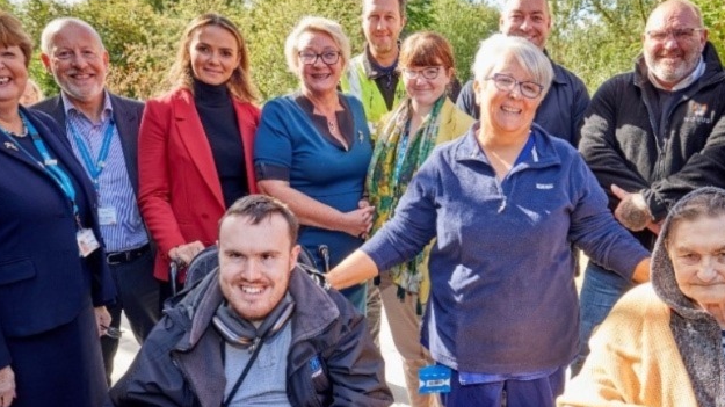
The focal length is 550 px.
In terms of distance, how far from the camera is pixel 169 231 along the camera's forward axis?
2.61m

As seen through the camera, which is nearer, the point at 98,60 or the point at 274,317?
the point at 274,317

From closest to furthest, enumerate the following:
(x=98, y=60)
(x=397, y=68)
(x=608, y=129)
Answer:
(x=608, y=129) → (x=98, y=60) → (x=397, y=68)

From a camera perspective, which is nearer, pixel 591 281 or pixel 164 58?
pixel 591 281

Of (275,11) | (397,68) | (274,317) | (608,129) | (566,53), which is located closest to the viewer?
(274,317)

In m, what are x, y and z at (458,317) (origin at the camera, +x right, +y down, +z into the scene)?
(0.36, 0.42, 1.95)

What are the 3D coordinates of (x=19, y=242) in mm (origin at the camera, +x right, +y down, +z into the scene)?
(-1136, 140, 2020)

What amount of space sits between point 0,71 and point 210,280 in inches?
39.9

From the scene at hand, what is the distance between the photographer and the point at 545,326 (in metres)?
1.87

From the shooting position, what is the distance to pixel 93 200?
8.05 ft

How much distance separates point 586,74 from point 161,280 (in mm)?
13078

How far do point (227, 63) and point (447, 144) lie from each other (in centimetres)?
127

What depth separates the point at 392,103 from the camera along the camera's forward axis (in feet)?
11.5

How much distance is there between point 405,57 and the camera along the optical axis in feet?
8.96

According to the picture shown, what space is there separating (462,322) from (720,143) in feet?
4.40

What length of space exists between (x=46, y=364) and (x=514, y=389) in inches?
65.9

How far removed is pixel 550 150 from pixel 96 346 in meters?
1.92

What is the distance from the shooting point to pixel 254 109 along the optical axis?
293 cm

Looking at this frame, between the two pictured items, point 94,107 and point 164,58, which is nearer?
point 94,107

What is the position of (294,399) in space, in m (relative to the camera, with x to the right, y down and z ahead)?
(-0.22, 0.66, 1.84)

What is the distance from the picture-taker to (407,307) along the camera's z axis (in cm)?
280

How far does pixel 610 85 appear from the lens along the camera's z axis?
8.44 feet

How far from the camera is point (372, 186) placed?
2.72 m
